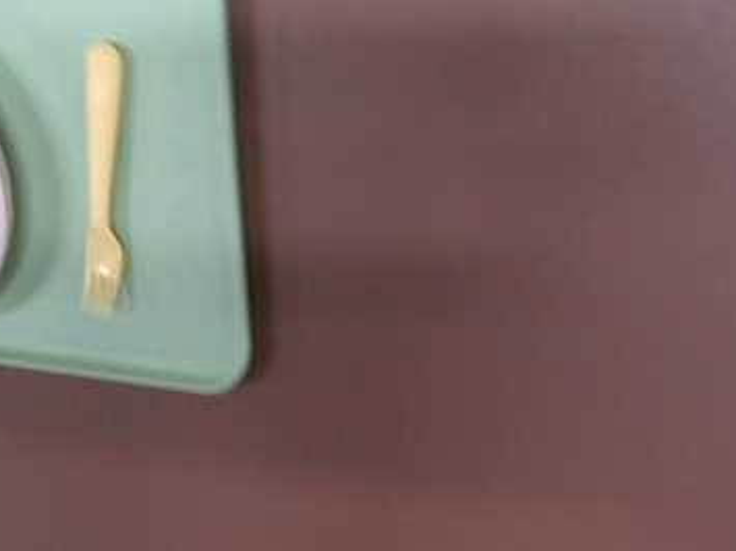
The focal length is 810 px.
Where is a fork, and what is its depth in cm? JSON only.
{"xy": [104, 257], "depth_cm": 48.5}
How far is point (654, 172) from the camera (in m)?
0.386
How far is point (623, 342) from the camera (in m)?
0.424
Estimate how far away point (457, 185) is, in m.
0.414
